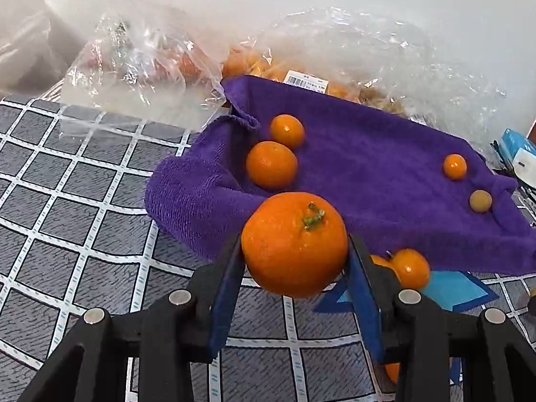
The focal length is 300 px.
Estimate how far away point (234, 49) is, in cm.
38.9
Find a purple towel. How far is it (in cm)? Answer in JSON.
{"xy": [371, 162], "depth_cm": 30.8}
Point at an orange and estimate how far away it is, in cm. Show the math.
Location: (286, 130)
Endpoints: (271, 122), (304, 138)
Size in the image = √((304 - 271)² + (138 - 122)²) = 37 px
True size ≈ 3.4 cm
Depth = focal length × true size / size in the image = 300 × 3.4 / 37 = 27.6 cm
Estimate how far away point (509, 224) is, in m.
0.265
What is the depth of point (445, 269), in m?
0.208
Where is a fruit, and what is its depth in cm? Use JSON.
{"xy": [294, 238], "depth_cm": 10.0}
